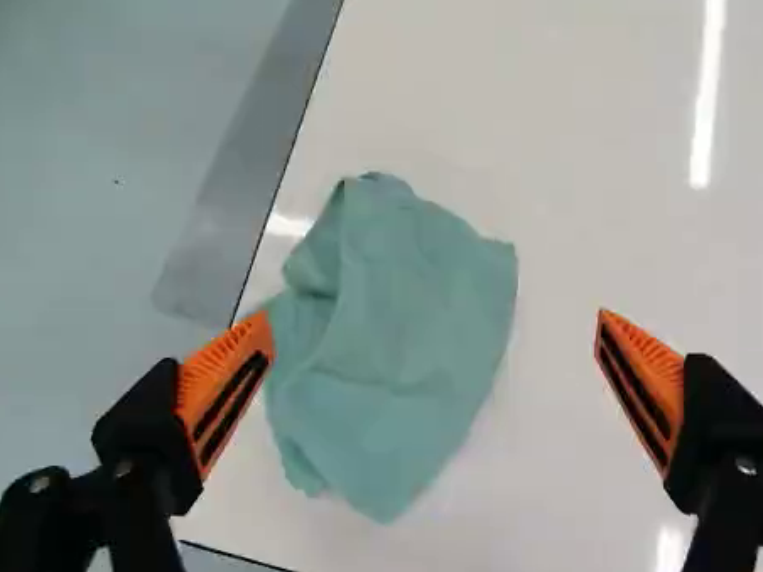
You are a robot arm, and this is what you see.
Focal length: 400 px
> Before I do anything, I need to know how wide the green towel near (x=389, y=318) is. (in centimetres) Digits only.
17.5
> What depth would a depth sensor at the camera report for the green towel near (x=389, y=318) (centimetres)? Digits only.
27.3
